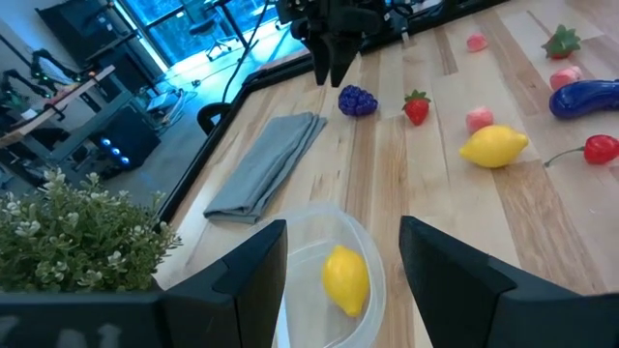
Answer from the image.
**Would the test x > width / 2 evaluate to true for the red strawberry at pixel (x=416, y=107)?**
yes

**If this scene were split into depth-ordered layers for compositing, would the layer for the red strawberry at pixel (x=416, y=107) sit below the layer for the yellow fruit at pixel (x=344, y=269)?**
yes

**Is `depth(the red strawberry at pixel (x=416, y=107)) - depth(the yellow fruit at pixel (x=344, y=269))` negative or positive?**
positive

